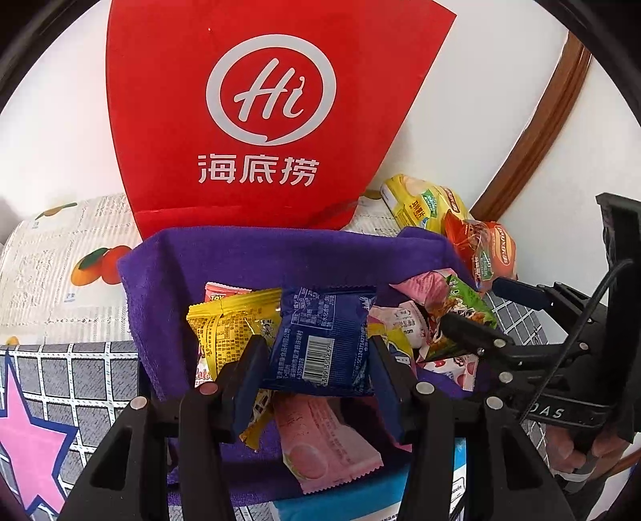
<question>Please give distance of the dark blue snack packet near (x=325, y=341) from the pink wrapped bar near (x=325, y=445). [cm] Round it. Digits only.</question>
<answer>6</answer>
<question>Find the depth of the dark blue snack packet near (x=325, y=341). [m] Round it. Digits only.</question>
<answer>0.11</answer>
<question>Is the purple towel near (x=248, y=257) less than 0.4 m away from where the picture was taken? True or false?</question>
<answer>True</answer>
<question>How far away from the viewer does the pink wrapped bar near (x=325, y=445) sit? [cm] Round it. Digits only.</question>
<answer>11</answer>
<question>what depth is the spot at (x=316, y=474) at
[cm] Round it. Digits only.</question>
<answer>10</answer>
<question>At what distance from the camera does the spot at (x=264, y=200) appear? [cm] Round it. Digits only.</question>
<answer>20</answer>
